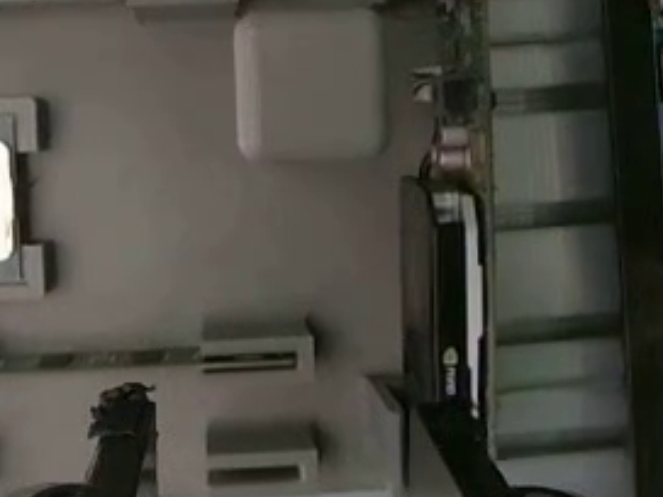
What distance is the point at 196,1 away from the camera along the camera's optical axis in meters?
0.273

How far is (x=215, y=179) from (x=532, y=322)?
120mm

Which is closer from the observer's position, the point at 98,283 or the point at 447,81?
the point at 447,81

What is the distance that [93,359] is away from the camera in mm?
309

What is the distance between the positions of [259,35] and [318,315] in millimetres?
164

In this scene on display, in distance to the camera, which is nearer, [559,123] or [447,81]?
[447,81]

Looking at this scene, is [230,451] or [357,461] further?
[357,461]

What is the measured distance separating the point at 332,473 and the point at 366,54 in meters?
0.193

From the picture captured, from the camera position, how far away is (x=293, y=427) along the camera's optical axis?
331mm

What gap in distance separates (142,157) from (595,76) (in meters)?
0.156

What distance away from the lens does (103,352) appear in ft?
1.050

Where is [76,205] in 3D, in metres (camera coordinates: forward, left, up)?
(0.313, 0.085, 0.014)

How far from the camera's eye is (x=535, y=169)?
0.336 m

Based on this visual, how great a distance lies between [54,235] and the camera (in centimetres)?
31.4

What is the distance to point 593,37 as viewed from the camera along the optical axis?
33.1 centimetres

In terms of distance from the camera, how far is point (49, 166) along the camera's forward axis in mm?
311

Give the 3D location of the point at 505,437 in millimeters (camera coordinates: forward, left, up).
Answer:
(348, -59, -64)
